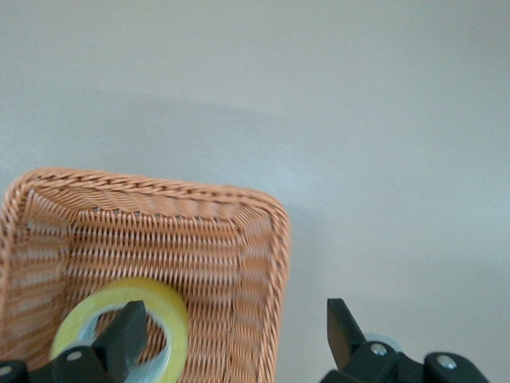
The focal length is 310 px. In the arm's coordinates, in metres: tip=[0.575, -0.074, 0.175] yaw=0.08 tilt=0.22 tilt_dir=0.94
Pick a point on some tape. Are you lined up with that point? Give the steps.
Tape: at (172, 307)
Going straight down, the gripper lands at: (223, 257)
Offset right in the image ≈ -0.049 m
Offset up in the image ≈ -0.039 m
Image right, in the arm's axes = (cos(yaw), sin(yaw)) = (cos(0.08), sin(0.08)) = (0.997, 0.080)
Image up, in the arm's axes = (-sin(yaw), cos(yaw)) = (-0.080, 0.997)
Move = offset right × image right + offset up × image up = -0.049 × (0.997, 0.080) + (-0.039) × (-0.080, 0.997) = (-0.046, -0.043) m
Goal = tip + move = (0.575, -0.074) + (-0.046, -0.043) = (0.529, -0.117) m
Distance to move = √((-0.046)² + (-0.043)²) = 0.063 m
Lined up (within 0.02 m)? 0.063 ≥ 0.02, so no
